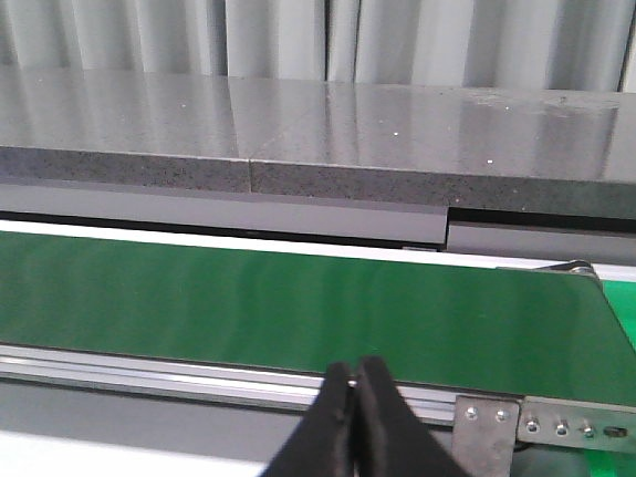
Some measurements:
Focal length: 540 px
- the bolted end bracket distance from viewpoint (mm): 298
- sideways move to the bolted end bracket (mm; use signs: + is right): +69
- the bolted end bracket up/down from approach axis (gripper frame) (mm; positive means up): -120
